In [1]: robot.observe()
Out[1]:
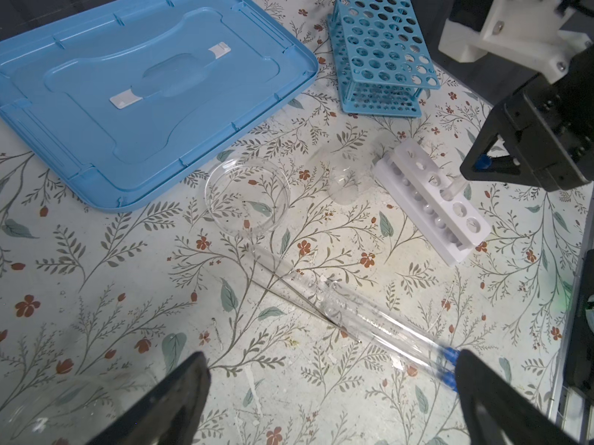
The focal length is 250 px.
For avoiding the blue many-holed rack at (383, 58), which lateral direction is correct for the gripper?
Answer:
Left
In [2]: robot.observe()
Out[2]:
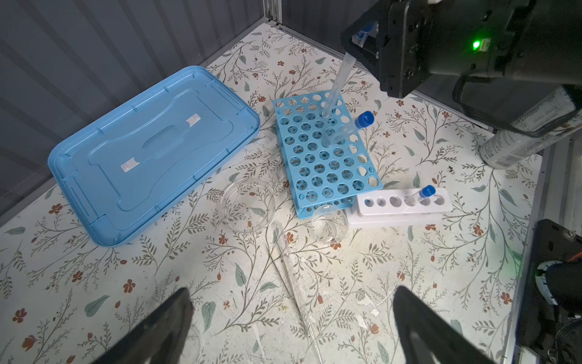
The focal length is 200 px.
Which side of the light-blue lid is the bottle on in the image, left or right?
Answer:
Right
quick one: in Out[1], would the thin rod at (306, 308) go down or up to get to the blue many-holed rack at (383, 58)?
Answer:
Up
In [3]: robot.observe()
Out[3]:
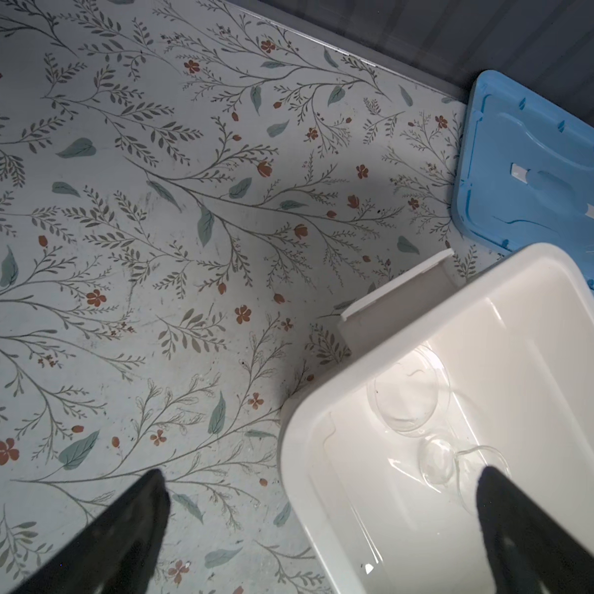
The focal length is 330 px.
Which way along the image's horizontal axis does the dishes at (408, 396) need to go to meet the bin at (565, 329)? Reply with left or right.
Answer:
Right
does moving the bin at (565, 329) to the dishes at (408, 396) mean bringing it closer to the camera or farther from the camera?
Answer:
Farther
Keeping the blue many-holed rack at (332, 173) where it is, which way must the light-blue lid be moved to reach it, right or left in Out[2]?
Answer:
Right
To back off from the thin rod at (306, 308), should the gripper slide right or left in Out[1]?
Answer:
Right
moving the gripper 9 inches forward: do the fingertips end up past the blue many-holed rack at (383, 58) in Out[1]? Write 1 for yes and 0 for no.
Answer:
0
